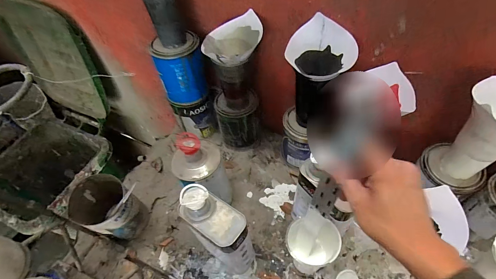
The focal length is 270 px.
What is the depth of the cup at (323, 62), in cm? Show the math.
Edges: (356, 41), (295, 117)
True size ~ 18.7 cm
Size in pixels = sqrt((356 - 295)**2 + (117 - 41)**2) = 97 px
Depth = focal length * true size / size in pixels = 270 * 18.7 / 97 = 52.1 cm
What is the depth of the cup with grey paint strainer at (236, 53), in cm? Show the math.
Edges: (236, 17), (236, 110)
True size ~ 19.3 cm
Size in pixels = 110 - 17 = 93 px
Depth = focal length * true size / size in pixels = 270 * 19.3 / 93 = 56.0 cm
